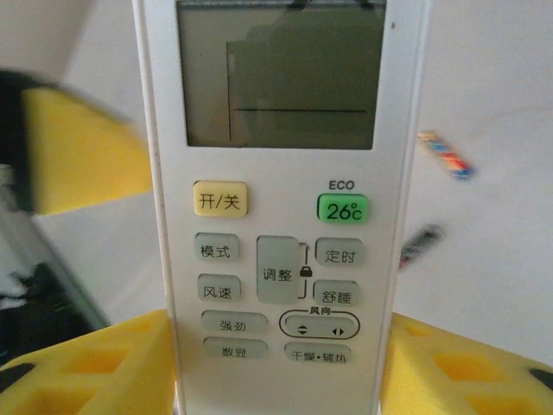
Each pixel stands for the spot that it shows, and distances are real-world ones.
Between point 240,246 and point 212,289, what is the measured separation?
0.51 inches

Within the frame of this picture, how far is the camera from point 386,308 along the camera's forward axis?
7.8 centimetres

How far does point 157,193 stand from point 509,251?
22.5 cm

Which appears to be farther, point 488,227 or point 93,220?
point 93,220

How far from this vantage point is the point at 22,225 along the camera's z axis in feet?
1.775

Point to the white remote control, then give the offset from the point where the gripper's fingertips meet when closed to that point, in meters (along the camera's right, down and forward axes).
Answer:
(281, 215), offset (0.000, -0.032, -0.020)

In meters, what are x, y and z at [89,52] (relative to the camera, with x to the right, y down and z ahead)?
(-0.275, -0.231, 0.499)

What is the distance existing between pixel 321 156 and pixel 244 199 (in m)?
0.018

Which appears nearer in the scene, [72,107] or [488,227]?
[72,107]

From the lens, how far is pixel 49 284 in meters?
0.463

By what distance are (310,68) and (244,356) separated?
2.73 inches

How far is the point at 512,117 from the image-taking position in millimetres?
221

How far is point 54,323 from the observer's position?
414 mm

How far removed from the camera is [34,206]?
0.158 metres

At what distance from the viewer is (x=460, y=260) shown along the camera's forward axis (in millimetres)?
227

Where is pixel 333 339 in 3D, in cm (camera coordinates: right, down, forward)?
(1.4, 3.2, 8.2)

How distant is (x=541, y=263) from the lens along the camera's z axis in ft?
0.671

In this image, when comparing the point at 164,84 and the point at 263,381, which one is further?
the point at 263,381
